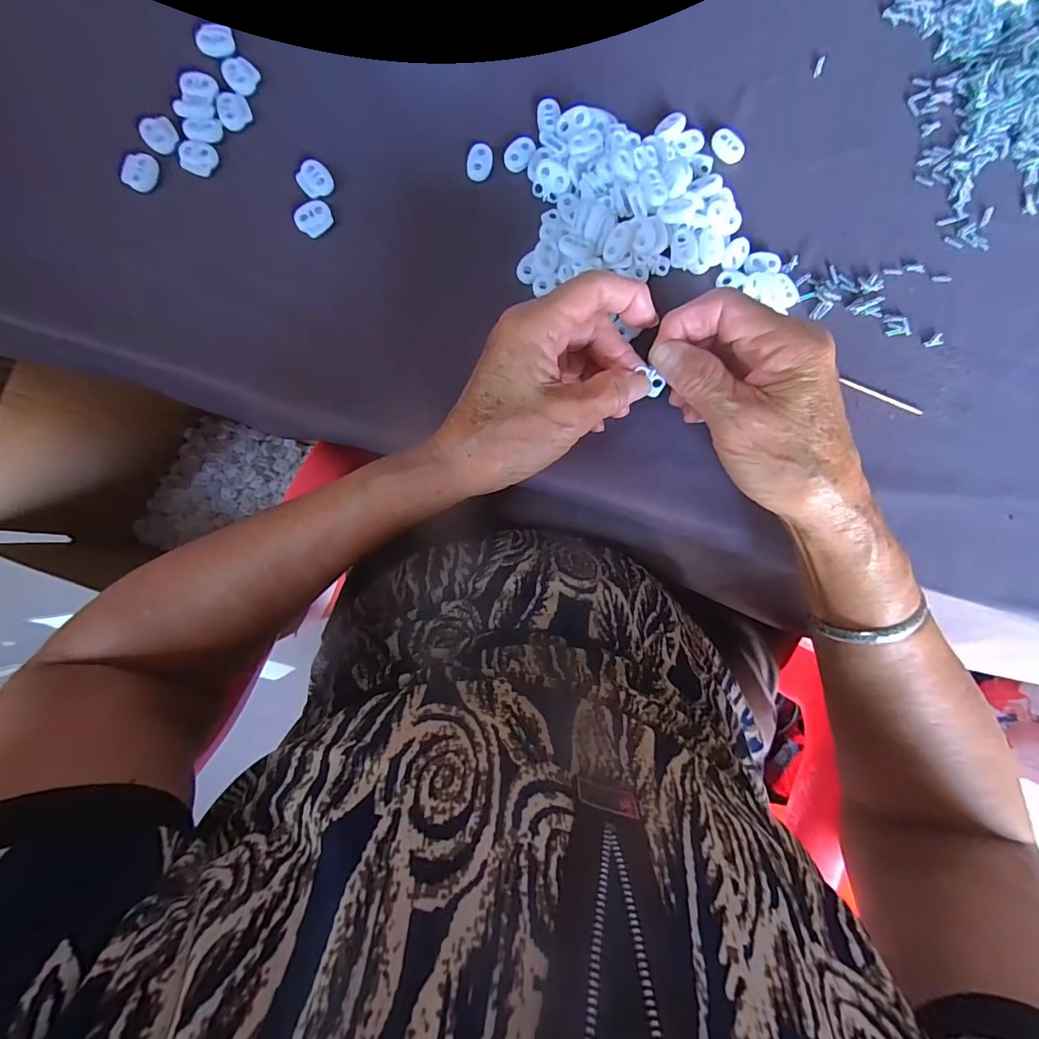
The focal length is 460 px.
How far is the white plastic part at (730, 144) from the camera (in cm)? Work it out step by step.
Endpoints: (713, 133), (740, 160)
Actual size ≈ 2.5 cm
Size in the image = √((740 - 713)² + (160 - 133)²) = 38 px
Depth = focal length × actual size / size in the image = 460 × 2.5 / 38 = 30.3 cm
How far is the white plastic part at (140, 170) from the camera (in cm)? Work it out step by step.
Endpoints: (139, 152), (139, 193)
Actual size ≈ 2.6 cm
Size in the image = 193 - 152 = 41 px
Depth = focal length × actual size / size in the image = 460 × 2.6 / 41 = 29.2 cm
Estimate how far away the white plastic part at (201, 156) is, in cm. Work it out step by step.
Endpoints: (178, 158), (219, 159)
Actual size ≈ 2.6 cm
Size in the image = √((219 - 178)² + (159 - 158)²) = 41 px
Depth = focal length × actual size / size in the image = 460 × 2.6 / 41 = 29.2 cm
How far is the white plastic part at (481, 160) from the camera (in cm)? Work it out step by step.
Endpoints: (479, 142), (479, 182)
Actual size ≈ 2.5 cm
Size in the image = 182 - 142 = 40 px
Depth = focal length × actual size / size in the image = 460 × 2.5 / 40 = 28.8 cm
